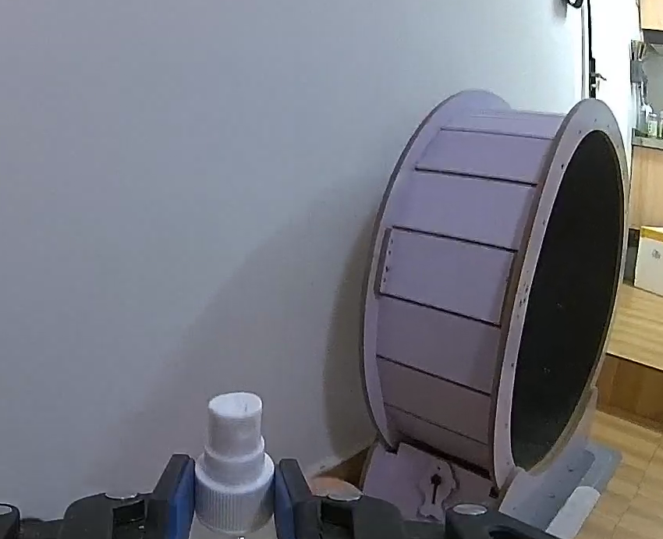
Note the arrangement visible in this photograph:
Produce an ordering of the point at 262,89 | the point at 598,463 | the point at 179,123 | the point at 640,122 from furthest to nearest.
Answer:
the point at 640,122, the point at 598,463, the point at 262,89, the point at 179,123

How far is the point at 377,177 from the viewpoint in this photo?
3.823 feet

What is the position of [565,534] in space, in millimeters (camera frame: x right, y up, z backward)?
(541, -560, -1117)

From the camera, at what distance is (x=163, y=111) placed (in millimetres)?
768

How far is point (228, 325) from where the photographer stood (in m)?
0.93

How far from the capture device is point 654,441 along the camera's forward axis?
60.65 inches

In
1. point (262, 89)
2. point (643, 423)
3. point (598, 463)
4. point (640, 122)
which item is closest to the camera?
point (262, 89)

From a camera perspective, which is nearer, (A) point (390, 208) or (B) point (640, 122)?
(A) point (390, 208)

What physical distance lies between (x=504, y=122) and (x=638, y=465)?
3.455 feet

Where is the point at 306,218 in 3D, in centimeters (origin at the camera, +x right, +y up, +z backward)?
(-4.2, 9.0, -102.9)

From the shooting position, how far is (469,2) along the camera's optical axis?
1342 mm

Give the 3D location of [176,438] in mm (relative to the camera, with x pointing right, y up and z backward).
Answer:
(-249, -275, -895)

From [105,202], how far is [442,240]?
1.692 ft

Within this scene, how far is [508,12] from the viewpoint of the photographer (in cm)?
152.2

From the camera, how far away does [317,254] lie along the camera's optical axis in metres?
1.07

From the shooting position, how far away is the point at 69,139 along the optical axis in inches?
26.40

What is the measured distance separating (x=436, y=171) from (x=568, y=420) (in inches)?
29.63

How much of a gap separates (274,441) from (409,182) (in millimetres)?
543

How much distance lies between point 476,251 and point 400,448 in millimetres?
465

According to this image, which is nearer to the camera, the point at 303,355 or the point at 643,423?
the point at 303,355

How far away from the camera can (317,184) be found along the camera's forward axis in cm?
103.4

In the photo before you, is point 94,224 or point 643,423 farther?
point 643,423

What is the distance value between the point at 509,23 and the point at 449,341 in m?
1.09
